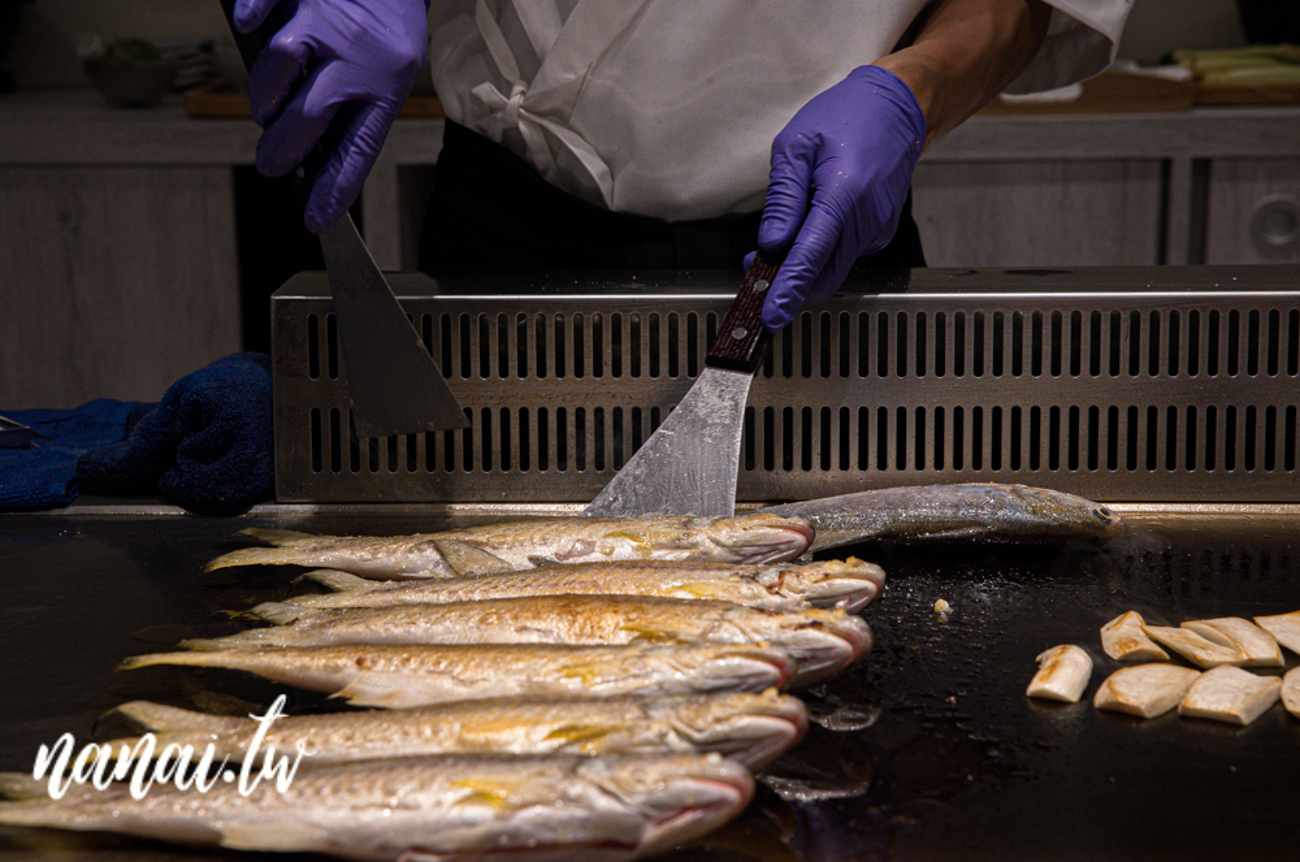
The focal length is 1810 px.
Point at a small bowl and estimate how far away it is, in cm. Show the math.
Position in the image: (130, 79)
Edge pixels: (86, 76), (172, 82)
Apparent size = √((172 − 86)² + (82 − 76)²) = 86 px
Real size ≈ 10.4 cm
Distance = focal length × real size ÷ apparent size = 1810 × 10.4 ÷ 86 = 218.9 cm
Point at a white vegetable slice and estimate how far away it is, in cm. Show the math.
Position in the image: (1144, 689)
Edge pixels: (1092, 700), (1199, 675)
Apparent size = √((1199 − 1092)² + (700 − 675)²) = 110 px
Real size ≈ 6.0 cm
Distance = focal length × real size ÷ apparent size = 1810 × 6.0 ÷ 110 = 98.7 cm
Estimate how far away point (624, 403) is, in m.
1.255
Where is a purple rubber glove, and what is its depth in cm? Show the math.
Position in the image: (839, 186)
Edge pixels: (771, 329), (891, 72)
Apparent size = √((891 − 771)² + (329 − 72)²) = 284 px
Real size ≈ 19.3 cm
Distance = focal length × real size ÷ apparent size = 1810 × 19.3 ÷ 284 = 123.0 cm
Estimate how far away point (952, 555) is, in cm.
116.1
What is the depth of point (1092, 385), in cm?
123.7
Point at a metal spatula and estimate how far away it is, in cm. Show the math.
Position in the image: (700, 423)
Edge pixels: (653, 514), (778, 261)
Apparent size = √((778 − 653)² + (514 − 261)²) = 282 px
Real size ≈ 18.4 cm
Distance = focal length × real size ÷ apparent size = 1810 × 18.4 ÷ 282 = 118.1 cm
